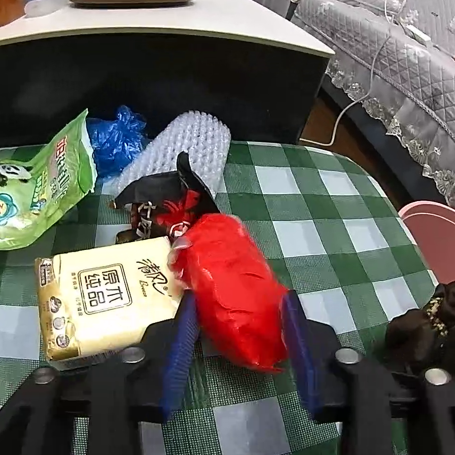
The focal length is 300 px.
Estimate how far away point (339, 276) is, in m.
0.192
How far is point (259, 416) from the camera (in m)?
0.124
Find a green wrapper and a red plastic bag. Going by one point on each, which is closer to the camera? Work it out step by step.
Green wrapper: at (1, 204), depth ≈ 14.2 cm
Red plastic bag: at (218, 260), depth ≈ 12.1 cm
Compare the depths: 12.1 < 14.2
Closer to the camera: red plastic bag
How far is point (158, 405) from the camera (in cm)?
6.2
